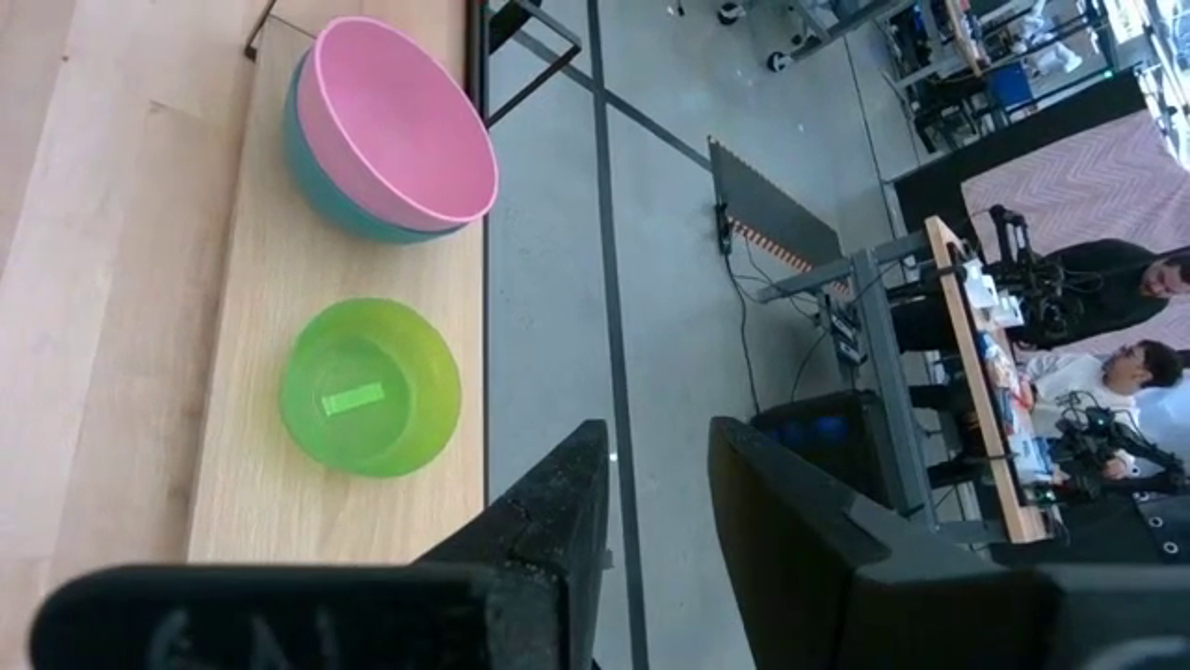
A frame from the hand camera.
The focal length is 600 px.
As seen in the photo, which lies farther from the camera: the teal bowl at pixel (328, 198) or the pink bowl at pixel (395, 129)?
the pink bowl
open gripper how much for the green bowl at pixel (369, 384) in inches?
about 4.5 inches
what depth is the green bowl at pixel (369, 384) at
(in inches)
about 16.8 inches
